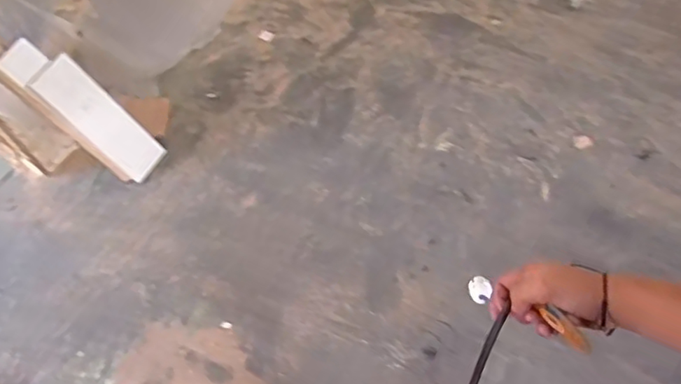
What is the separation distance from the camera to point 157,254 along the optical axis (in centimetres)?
158.8

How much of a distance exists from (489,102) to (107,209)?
4.072 ft

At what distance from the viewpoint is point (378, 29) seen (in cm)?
197.4

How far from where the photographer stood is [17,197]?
1735 millimetres

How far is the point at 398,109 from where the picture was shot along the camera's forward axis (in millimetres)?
1775

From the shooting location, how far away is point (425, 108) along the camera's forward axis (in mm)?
1775

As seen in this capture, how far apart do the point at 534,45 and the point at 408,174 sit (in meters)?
0.698

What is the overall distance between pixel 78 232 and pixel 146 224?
19.3 centimetres

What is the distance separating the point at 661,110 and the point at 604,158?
26.9 centimetres

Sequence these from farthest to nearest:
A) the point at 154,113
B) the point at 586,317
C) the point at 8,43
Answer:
the point at 154,113 → the point at 8,43 → the point at 586,317

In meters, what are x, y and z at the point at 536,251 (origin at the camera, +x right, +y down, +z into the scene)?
(0.538, 0.161, 1.510)

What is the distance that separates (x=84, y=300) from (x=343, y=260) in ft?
2.353

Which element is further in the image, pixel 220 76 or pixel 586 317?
pixel 220 76

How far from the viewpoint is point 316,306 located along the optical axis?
145.5cm

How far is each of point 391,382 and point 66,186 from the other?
1.151 meters

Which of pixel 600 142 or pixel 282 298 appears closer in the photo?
pixel 282 298

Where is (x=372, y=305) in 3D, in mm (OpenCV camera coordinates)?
(85, 297, 1449)

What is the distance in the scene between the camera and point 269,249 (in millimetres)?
1490

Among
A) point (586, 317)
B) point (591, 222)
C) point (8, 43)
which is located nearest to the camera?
point (586, 317)

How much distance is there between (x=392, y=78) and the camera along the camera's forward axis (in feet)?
6.047

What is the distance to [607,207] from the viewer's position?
1.584m

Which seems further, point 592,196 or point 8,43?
point 592,196

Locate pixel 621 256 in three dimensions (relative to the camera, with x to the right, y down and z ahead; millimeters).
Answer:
(768, 174, 1509)
